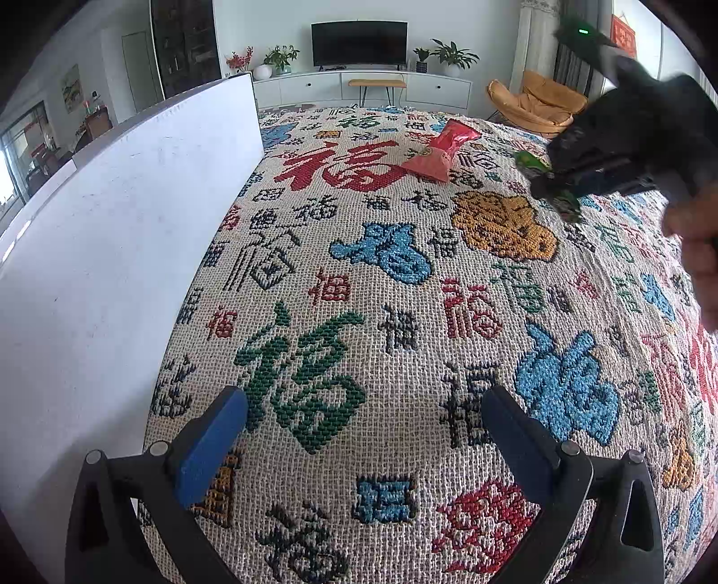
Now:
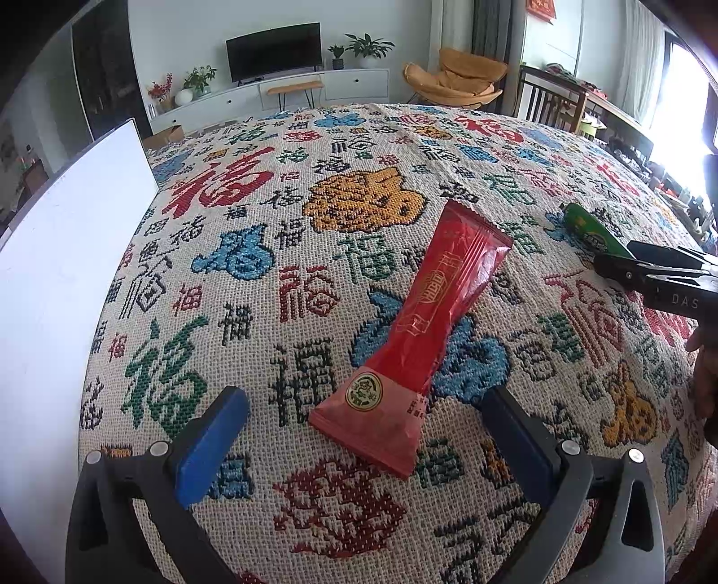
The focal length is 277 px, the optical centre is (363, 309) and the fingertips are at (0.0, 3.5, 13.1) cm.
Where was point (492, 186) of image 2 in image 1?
[601, 237]
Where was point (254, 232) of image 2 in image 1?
[403, 231]
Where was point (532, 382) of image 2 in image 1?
[630, 426]
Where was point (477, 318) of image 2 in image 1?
[601, 364]
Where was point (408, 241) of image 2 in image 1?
[550, 279]
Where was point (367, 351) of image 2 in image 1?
[527, 380]
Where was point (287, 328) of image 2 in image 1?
[456, 345]
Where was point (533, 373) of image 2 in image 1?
[631, 419]
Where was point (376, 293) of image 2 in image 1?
[531, 325]
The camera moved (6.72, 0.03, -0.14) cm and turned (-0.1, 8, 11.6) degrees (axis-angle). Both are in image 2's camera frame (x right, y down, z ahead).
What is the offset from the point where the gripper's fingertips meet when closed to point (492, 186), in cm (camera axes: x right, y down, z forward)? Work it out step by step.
Match in image 1: (601, 237)
Lens distortion: too large to triangulate
Depth ~ 21.9 cm
Right of the camera ~ 12.0 cm
Down from the camera ~ -11.4 cm
Offset = (right, down, depth) - fingertips = (12.0, -11.4, 21.9) - (0.0, 3.5, 13.1) = (12.0, -14.9, 8.8) cm
Between the fingers? no
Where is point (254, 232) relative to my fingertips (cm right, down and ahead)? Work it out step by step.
Match in image 1: (403, 231)
Lens distortion: too large to triangulate
Depth ~ 17.8 cm
Right of the camera ~ -7.6 cm
Down from the camera ~ -5.4 cm
Offset = (right, down, depth) - fingertips = (-7.6, -5.4, 17.8) - (0.0, 3.5, 13.1) = (-7.6, -8.9, 4.7) cm
Between the fingers? no
